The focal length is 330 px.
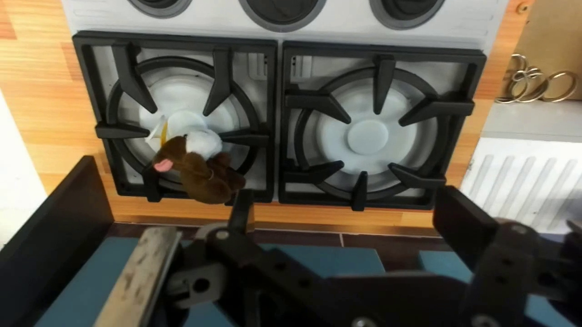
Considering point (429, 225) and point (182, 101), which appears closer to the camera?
point (182, 101)

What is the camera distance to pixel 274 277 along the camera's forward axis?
0.087 meters

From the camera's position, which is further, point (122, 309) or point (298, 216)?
point (298, 216)

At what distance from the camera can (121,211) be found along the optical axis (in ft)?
1.087

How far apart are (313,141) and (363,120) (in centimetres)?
4.2

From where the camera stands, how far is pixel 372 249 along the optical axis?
294mm

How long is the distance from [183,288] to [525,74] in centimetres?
38.2

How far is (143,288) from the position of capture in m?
0.086

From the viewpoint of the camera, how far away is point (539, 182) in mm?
304

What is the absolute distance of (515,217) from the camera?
0.327 meters

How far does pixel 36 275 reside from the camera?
233 mm

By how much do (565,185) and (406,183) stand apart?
0.163 m

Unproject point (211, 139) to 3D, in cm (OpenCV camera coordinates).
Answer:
(-5.5, -1.7, 23.2)

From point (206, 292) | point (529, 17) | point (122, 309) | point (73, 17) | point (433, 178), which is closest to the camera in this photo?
point (122, 309)

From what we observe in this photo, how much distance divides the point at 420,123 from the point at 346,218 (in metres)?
0.122

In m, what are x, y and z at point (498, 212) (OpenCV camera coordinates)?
(0.202, 0.048, 0.325)

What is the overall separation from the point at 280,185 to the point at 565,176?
10.08 inches

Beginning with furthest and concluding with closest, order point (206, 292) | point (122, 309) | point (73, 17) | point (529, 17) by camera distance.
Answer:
point (529, 17) > point (73, 17) > point (206, 292) > point (122, 309)

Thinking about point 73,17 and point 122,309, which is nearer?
point 122,309

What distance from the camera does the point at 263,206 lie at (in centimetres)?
32.2

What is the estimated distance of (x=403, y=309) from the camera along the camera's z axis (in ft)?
0.264

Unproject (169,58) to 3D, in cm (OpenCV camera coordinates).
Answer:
(-8.0, -7.0, 22.2)

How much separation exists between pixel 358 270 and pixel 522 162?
0.174 m
